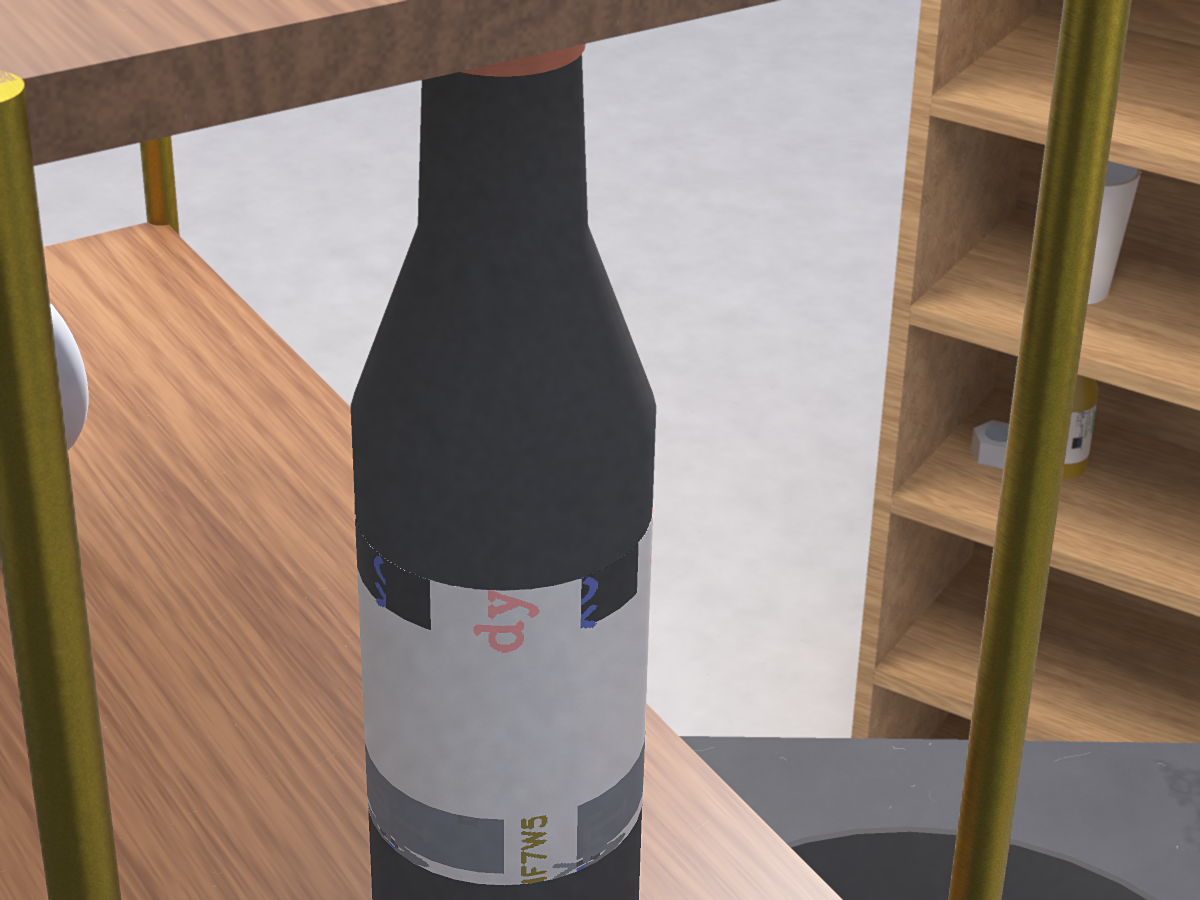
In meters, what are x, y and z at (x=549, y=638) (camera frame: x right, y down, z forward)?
(-0.010, 0.037, 0.463)

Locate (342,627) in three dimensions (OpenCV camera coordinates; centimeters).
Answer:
(-6.9, 4.7, 63.6)

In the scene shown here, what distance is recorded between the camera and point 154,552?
0.664 m

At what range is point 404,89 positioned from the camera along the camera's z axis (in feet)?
11.432

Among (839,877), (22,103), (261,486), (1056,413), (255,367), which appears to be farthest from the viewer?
(839,877)

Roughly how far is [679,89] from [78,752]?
126.43 inches

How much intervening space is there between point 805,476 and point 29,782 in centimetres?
207.4

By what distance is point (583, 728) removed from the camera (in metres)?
0.479

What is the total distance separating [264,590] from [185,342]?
0.141 meters

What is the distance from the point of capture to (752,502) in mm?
2576

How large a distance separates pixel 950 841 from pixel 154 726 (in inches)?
15.87

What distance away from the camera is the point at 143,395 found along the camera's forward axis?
2.413 ft

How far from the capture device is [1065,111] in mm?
402

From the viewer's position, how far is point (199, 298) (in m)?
0.788

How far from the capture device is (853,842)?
0.908 meters

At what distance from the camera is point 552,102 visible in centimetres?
42.1

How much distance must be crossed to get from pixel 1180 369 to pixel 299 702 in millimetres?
1260

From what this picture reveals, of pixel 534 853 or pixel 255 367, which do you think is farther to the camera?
pixel 255 367

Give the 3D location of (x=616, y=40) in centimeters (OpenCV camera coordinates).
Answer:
(2.5, -62.7, 365.4)

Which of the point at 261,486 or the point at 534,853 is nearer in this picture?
the point at 534,853

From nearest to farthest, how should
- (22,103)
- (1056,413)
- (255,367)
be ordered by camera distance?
1. (22,103)
2. (1056,413)
3. (255,367)

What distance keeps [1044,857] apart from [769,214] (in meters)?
2.309

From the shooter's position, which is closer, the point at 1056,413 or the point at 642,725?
the point at 1056,413
